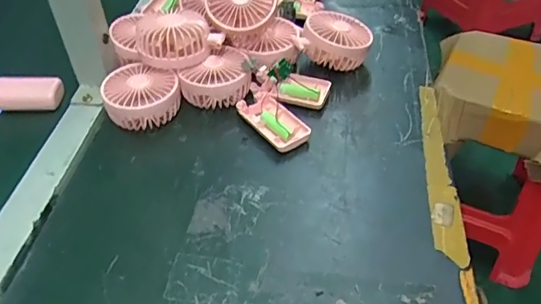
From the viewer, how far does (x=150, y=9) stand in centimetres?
67.9

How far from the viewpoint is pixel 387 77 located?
1.997ft

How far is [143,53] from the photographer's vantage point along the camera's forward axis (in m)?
0.552

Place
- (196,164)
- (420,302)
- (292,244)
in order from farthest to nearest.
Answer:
1. (196,164)
2. (292,244)
3. (420,302)

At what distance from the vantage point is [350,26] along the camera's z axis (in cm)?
60.8

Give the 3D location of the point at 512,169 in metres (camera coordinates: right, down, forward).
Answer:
(0.724, 0.051, 1.410)

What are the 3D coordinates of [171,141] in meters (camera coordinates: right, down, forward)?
(-0.112, -0.012, 0.537)

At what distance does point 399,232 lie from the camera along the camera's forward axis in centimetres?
43.8

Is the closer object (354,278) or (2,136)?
(354,278)

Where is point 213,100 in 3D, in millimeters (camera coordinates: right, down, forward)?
(-68, -62, 568)

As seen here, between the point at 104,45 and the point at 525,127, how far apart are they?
78.2 cm

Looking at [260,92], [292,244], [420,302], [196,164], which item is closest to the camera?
[420,302]

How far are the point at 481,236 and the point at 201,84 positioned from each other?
91.7 centimetres

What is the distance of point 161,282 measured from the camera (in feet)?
1.345

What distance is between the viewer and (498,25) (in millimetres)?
2127

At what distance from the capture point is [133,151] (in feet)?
1.751

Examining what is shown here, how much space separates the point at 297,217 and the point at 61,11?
13.49 inches

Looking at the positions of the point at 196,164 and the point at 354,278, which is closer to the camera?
the point at 354,278

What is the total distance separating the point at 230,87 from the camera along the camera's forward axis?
1.844 ft

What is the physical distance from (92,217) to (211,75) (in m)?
0.210

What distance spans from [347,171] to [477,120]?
59.7 cm

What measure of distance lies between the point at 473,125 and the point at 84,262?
0.823 meters

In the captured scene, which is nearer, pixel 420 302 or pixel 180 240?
pixel 420 302
